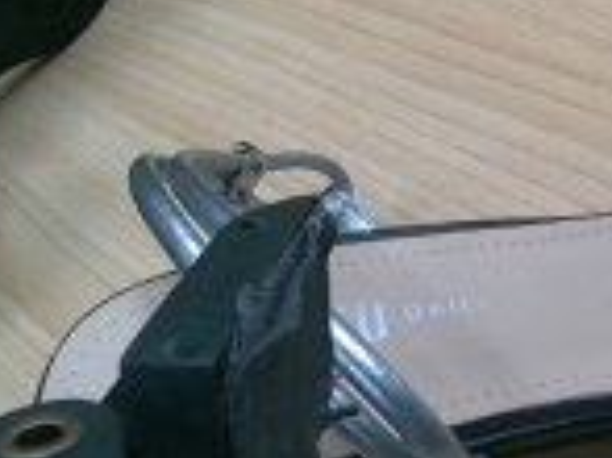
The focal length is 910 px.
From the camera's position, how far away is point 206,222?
0.449 ft

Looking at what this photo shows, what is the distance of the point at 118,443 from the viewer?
71 mm

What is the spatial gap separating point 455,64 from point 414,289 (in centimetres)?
12.5

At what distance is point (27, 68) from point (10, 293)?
10.8cm

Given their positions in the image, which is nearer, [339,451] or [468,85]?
[339,451]

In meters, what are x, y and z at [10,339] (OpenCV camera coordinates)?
(-0.075, 0.029, 0.259)

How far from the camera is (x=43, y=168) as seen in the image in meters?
0.304

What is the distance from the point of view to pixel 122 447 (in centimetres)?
7.1

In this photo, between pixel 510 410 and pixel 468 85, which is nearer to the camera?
pixel 510 410

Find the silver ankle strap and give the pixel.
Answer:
[239, 197]

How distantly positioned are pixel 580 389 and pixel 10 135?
232 millimetres

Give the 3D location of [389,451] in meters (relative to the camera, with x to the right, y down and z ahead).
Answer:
(0.013, 0.033, 0.134)

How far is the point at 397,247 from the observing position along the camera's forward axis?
17.3 cm

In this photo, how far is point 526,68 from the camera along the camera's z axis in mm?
259

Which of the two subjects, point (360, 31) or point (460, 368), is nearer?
point (460, 368)

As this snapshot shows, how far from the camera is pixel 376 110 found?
0.269 metres

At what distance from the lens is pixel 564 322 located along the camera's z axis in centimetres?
15.8

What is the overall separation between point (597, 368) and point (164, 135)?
0.587 ft
